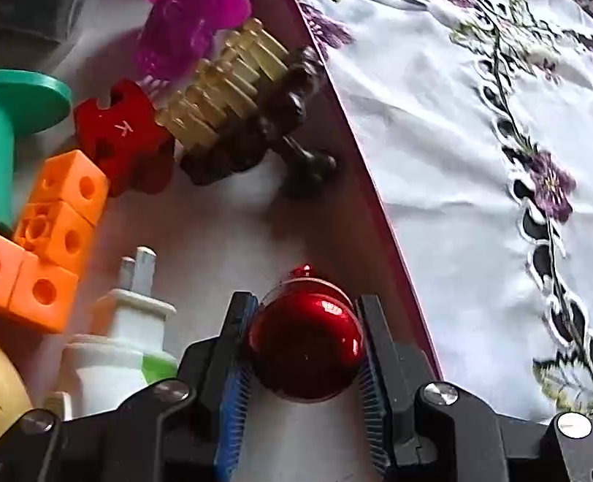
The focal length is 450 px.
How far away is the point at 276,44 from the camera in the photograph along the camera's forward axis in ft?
0.48

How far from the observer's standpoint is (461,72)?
0.28 meters

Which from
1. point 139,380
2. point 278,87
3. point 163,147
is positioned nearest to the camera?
point 139,380

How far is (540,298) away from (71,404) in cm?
21.8

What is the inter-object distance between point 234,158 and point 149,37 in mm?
79

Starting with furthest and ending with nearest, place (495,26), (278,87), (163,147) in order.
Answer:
1. (495,26)
2. (163,147)
3. (278,87)

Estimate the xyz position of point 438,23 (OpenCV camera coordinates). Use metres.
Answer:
(0.107, -0.161, 0.296)

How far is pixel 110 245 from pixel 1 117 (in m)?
0.06

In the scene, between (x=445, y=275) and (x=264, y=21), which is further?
(x=264, y=21)

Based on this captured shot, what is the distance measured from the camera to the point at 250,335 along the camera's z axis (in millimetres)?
105

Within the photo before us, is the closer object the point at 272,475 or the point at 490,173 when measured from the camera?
the point at 272,475

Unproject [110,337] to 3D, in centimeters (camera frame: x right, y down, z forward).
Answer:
(-5.2, 2.8, 11.7)

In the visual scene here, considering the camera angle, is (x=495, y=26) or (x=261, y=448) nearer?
(x=261, y=448)

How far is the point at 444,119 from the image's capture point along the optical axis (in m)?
0.25

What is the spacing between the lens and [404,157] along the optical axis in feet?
0.73

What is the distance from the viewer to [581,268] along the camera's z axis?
237 millimetres

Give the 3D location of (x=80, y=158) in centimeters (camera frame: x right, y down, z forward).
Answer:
(-7.2, -2.6, 13.5)

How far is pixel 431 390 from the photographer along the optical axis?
0.265 ft

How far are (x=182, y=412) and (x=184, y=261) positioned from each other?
0.288 ft

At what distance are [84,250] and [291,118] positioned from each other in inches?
3.10

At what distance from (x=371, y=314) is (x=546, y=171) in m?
0.22

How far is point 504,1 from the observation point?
14.27 inches

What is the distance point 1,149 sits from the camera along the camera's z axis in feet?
0.41
